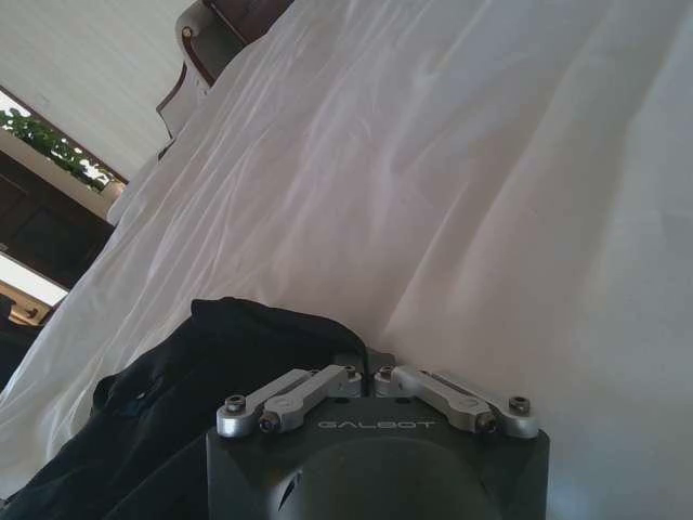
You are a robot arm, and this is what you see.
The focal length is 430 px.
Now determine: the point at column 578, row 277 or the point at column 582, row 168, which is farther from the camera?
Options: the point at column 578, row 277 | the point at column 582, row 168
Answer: the point at column 582, row 168
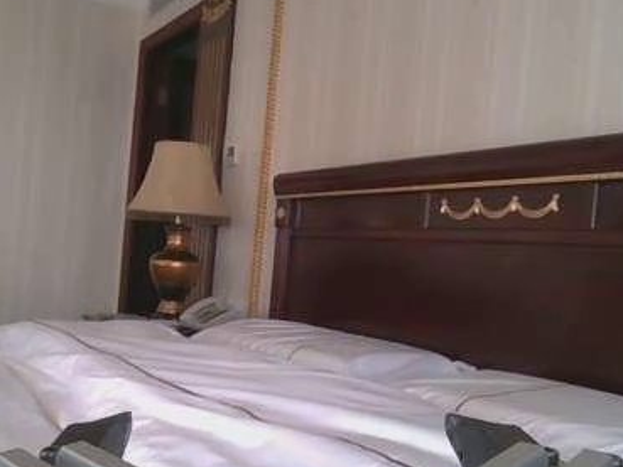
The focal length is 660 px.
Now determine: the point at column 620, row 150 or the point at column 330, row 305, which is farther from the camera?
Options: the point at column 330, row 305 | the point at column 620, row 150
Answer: the point at column 330, row 305
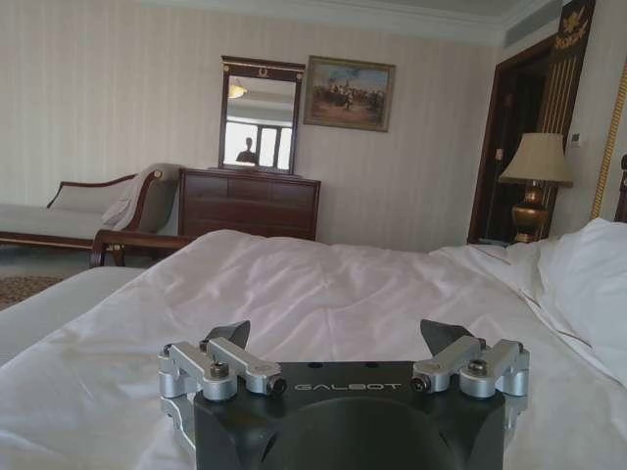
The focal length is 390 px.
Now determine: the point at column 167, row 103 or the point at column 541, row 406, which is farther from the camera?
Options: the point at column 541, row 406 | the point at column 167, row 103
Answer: the point at column 167, row 103
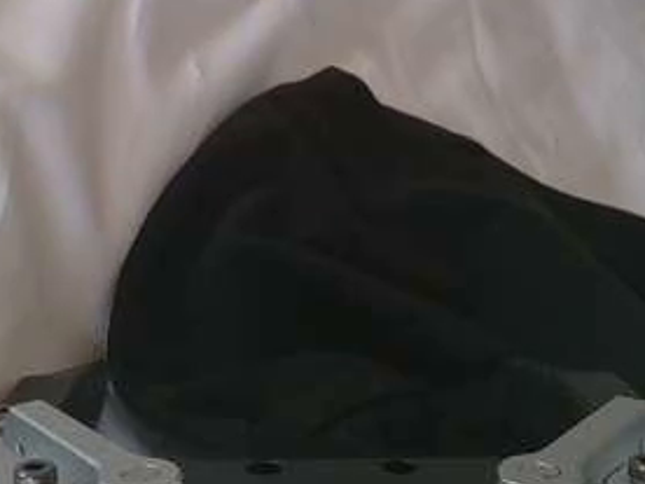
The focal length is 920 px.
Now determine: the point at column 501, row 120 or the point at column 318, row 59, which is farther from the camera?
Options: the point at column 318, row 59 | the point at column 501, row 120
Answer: the point at column 501, row 120
